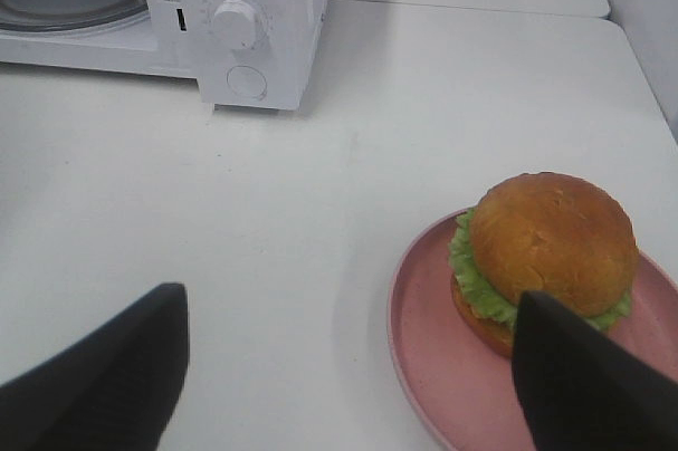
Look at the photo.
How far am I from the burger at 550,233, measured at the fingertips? I'd put it at 220 millimetres.
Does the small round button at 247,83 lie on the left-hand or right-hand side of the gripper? left
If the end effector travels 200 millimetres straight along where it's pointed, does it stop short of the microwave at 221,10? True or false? True.
